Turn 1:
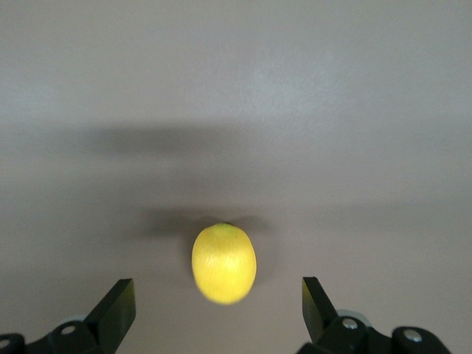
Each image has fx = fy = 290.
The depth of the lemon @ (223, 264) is 27cm.
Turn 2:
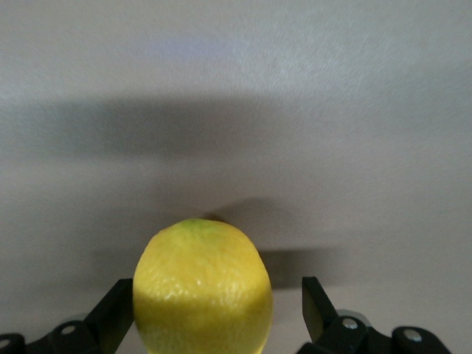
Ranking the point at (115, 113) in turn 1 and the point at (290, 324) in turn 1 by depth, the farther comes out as the point at (290, 324) in turn 1.
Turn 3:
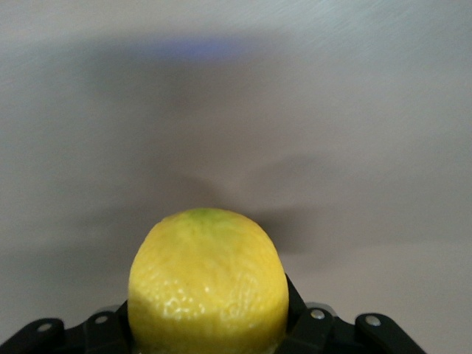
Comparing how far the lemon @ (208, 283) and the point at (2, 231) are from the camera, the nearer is the lemon @ (208, 283).
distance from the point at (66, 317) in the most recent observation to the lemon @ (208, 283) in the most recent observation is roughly 17cm
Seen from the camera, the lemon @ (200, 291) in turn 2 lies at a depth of 11cm.
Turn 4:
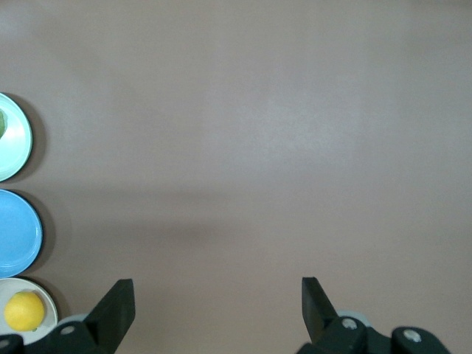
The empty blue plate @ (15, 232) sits 63cm from the camera.
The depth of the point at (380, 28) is 59cm.
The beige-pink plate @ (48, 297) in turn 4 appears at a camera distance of 63cm.
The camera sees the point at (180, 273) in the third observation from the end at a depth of 12cm.
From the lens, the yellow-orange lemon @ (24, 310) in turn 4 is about 61cm away.
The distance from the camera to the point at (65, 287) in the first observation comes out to 35cm.
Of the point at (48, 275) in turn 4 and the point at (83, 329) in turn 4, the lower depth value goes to the point at (83, 329) in turn 4.
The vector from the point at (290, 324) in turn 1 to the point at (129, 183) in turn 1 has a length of 27cm.
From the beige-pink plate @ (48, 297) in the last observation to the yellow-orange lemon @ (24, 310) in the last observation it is 5cm.
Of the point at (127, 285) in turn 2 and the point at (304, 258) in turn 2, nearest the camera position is the point at (127, 285) in turn 2.
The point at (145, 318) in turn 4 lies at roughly 66cm from the camera.
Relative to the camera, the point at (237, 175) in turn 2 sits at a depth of 15cm.
